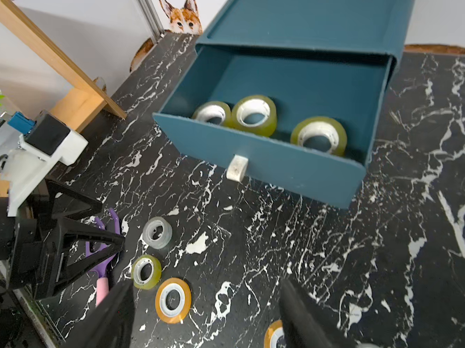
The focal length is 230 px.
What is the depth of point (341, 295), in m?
0.29
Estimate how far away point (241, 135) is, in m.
0.18
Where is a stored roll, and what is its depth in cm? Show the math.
Position in the image: (253, 107)
Endpoints: (233, 108), (276, 119)
Size in pixels = √((276 − 233)² + (119 − 108)²) = 44 px
Real size ≈ 5.0 cm
Depth = focal length × real size ÷ size in pixels = 230 × 5.0 ÷ 44 = 26.1 cm
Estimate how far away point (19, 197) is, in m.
0.22
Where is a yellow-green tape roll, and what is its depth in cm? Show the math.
Position in the image: (142, 283)
Endpoints: (131, 270), (161, 274)
Size in pixels = √((161 − 131)² + (274 − 270)²) = 30 px
Real size ≈ 5.0 cm
Depth = focal length × real size ÷ size in pixels = 230 × 5.0 ÷ 30 = 38.3 cm
